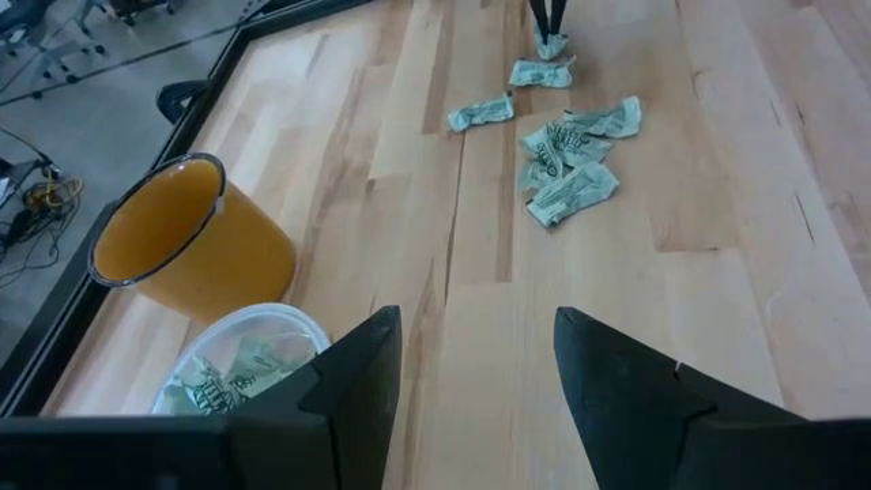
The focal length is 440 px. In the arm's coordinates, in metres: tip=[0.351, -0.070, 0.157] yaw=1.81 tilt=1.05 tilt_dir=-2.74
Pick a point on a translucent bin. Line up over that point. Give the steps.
Translucent bin: pixel (240, 368)
Where the gripper would land: (543, 466)
Offset right in the image ≈ -0.138 m
Offset up in the image ≈ 0.039 m
Image right, in the arm's axes = (cos(yaw), sin(yaw)) = (cos(1.81), sin(1.81)) = (-0.237, 0.972)
Image up, in the arm's axes = (-sin(yaw), cos(yaw)) = (-0.972, -0.237)
Move = offset right * image right + offset up * image up = -0.138 * (-0.237, 0.972) + 0.039 * (-0.972, -0.237) = (-0.005, -0.143) m
Goal = tip + move = (0.351, -0.070) + (-0.005, -0.143) = (0.346, -0.213) m
Length of the move = sqrt((-0.005)^2 + (-0.143)^2) = 0.143 m
Lined up already (within 0.02 m)? 0.143 >= 0.02, so no
